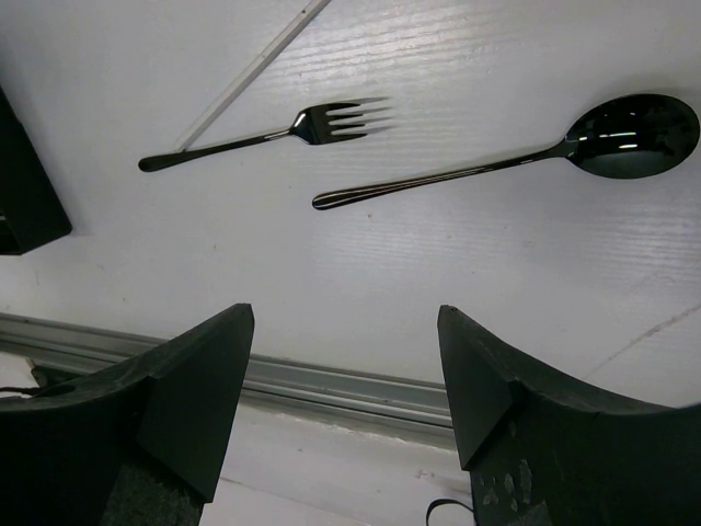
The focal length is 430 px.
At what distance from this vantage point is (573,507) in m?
0.061

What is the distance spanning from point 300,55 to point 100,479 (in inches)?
9.56

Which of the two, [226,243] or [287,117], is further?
[226,243]

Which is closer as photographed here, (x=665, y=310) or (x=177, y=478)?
(x=177, y=478)

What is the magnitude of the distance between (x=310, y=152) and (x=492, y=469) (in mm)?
230

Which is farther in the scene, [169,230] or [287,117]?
[169,230]

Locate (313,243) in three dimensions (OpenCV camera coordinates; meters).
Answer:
(-0.033, -0.012, 0.312)

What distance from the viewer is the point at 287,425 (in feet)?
1.365

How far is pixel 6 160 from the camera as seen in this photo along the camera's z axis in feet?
1.205

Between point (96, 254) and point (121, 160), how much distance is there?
0.126 m

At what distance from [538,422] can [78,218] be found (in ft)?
1.509

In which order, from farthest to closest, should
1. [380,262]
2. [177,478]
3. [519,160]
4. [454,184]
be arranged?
[380,262], [454,184], [519,160], [177,478]

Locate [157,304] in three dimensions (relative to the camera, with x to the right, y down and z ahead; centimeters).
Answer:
(-20.1, 4.4, 42.3)

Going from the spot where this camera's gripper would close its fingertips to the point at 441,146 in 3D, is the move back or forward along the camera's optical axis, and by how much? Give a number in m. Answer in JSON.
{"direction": "forward", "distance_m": 0.095}

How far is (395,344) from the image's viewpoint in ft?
1.070

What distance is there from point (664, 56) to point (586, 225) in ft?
0.278

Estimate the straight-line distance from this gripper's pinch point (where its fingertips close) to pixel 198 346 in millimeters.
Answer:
57

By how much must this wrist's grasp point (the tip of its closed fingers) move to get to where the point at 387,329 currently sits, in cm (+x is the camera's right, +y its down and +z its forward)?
(2.6, 3.3, 17.3)

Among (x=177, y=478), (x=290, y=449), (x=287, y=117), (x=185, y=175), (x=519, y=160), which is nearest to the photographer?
(x=177, y=478)

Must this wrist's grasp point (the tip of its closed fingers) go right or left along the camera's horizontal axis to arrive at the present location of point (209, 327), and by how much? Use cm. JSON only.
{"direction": "left", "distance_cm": 3.6}

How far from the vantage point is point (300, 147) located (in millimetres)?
280

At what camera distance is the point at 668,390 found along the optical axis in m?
0.257

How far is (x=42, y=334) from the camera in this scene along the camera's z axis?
1.822 feet

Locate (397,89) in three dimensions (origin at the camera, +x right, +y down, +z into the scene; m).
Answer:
(0.021, -0.095, 0.240)

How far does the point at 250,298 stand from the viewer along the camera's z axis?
1.199ft

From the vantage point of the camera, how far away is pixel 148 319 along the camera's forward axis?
44.1 centimetres

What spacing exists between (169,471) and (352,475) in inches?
14.55
